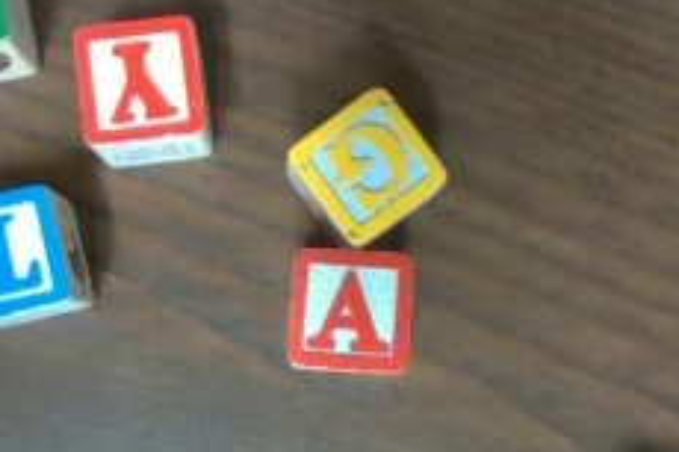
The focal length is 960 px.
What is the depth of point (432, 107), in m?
0.272
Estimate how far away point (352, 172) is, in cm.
24.1
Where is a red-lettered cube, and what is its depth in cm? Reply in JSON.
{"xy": [140, 60], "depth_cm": 23.8}
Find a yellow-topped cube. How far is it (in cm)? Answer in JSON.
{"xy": [364, 163], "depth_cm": 24.1}
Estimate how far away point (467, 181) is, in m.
0.273
